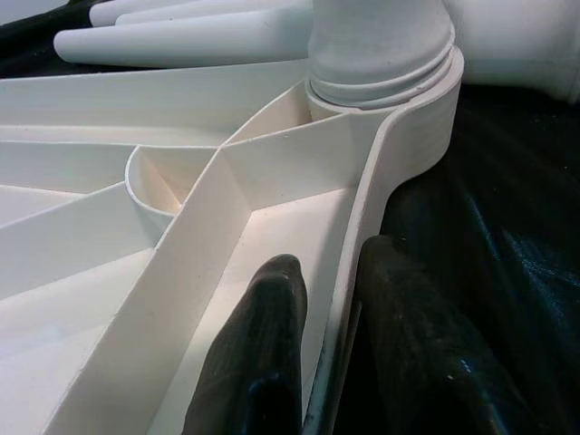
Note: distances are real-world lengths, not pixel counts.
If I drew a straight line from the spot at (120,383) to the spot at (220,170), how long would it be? 84 mm
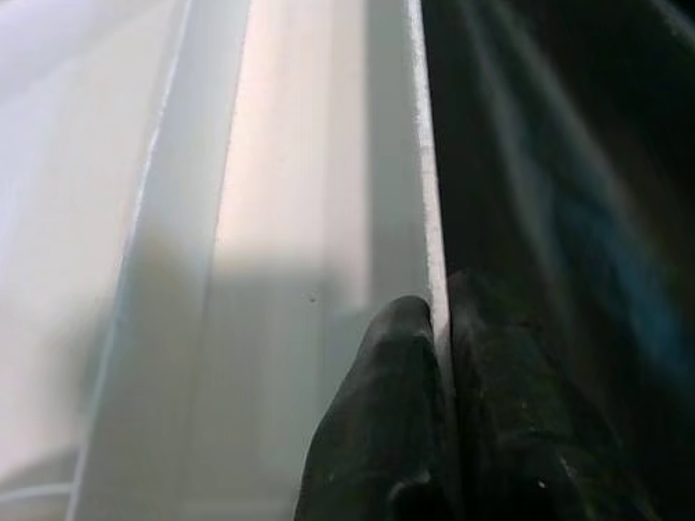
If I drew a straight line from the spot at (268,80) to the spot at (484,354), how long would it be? 159 mm
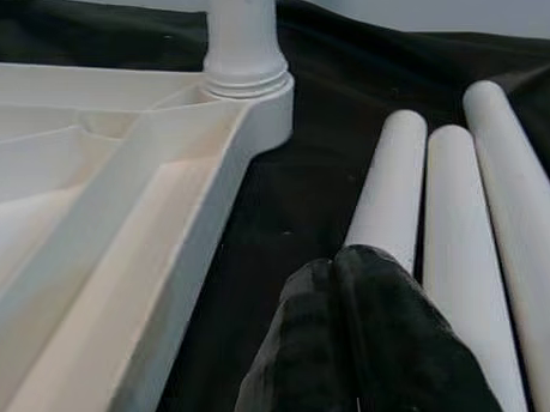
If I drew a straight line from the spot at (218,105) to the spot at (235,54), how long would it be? 32 mm
